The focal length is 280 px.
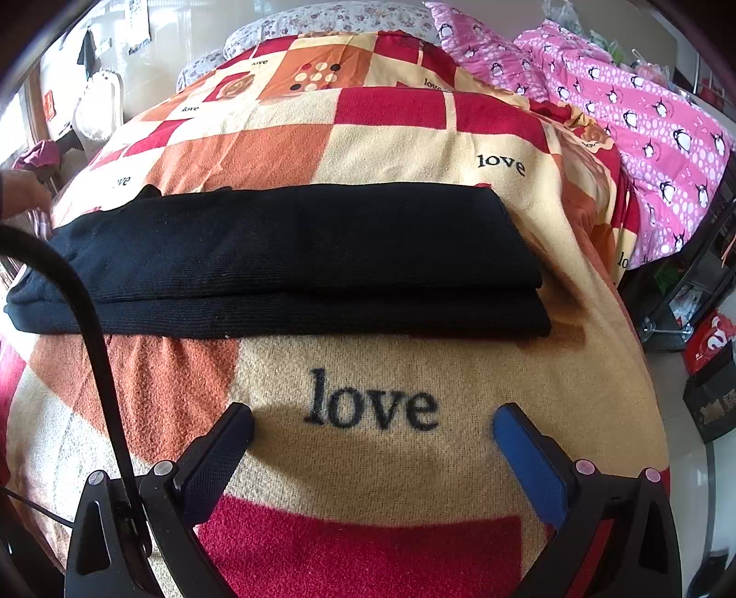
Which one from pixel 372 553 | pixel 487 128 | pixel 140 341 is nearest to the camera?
pixel 372 553

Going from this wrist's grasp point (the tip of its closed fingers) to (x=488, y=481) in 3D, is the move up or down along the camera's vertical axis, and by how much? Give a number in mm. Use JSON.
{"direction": "down", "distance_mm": 25}

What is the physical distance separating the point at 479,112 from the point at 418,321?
0.30m

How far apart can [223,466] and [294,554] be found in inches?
1.71

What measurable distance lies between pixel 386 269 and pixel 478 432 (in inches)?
3.17

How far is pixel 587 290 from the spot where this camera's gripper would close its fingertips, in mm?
154

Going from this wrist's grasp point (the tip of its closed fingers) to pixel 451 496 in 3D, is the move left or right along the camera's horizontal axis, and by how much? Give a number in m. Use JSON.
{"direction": "right", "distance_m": 0.030}

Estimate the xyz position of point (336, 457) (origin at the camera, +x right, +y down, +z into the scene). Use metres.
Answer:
(-0.013, 0.051, 0.102)

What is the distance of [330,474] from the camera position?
0.10 m

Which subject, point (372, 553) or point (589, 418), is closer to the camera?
point (372, 553)

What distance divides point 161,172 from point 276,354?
1.082 feet

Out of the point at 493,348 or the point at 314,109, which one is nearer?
the point at 493,348

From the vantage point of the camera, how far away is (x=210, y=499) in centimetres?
6.4

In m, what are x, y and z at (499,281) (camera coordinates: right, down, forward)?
(0.061, -0.021, 0.123)

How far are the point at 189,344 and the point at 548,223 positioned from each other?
0.27m

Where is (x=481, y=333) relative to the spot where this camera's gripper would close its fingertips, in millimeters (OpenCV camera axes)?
(53, -33, 3)

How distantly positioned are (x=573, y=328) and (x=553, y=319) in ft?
0.05

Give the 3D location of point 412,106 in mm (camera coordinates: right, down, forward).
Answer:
(49, -255, 255)

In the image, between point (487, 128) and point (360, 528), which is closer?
point (360, 528)

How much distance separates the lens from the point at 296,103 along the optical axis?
261 millimetres

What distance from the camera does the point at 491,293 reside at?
127mm

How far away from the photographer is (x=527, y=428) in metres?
0.08

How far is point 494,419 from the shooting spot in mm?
106

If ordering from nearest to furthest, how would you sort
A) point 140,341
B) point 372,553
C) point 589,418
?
point 372,553 → point 589,418 → point 140,341

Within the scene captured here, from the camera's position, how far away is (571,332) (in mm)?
131

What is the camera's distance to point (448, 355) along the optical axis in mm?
126

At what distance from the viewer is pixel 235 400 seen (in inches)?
4.51
